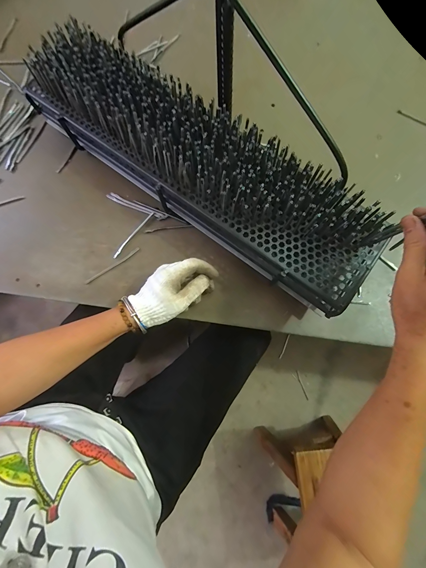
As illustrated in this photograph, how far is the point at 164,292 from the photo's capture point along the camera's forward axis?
1.158 feet

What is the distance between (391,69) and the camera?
52.5 centimetres

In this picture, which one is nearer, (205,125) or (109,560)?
(109,560)

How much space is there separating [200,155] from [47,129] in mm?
384

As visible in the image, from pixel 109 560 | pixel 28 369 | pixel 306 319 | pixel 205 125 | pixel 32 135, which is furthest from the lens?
pixel 32 135

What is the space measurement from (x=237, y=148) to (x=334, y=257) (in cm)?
19.1

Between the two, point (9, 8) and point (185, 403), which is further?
point (9, 8)

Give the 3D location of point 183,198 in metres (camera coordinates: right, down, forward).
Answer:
(-0.043, -0.126, 0.374)

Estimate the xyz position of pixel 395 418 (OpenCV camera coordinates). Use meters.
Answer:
(0.170, 0.125, 0.237)

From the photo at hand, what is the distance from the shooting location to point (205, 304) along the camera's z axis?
42.0cm

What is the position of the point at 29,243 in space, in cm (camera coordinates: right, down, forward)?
(-32.8, -7.2, 45.3)

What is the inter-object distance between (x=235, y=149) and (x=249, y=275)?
17.9 cm

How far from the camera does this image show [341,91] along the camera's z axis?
531mm

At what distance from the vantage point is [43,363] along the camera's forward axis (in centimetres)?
31.1

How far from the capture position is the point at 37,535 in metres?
0.185

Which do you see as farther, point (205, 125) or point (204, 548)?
point (204, 548)

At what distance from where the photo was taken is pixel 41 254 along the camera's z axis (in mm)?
447

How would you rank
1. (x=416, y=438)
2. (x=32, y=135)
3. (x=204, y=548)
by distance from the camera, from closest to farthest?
1. (x=416, y=438)
2. (x=32, y=135)
3. (x=204, y=548)

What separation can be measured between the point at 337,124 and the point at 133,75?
0.399 m

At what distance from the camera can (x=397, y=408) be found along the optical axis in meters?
0.237

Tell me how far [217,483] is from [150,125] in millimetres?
998

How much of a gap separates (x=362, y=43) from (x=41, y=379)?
86.6 centimetres

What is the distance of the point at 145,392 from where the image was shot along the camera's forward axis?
49.9 cm
